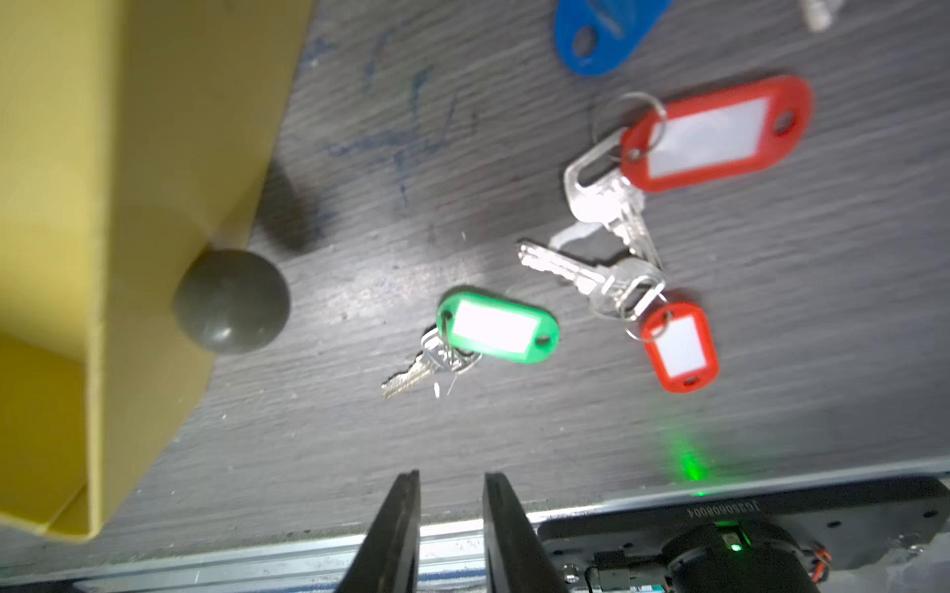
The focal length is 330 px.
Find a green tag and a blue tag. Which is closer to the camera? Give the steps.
Green tag: at (499, 328), depth: about 12.8 cm
Blue tag: at (621, 21), depth: about 8.0 cm
Comparison: 8.0 < 12.8
Answer: blue tag
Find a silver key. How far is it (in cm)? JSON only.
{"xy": [440, 359], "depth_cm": 14.1}
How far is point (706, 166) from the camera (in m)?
0.095
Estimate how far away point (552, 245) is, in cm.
11.3
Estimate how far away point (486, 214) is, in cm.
10.8
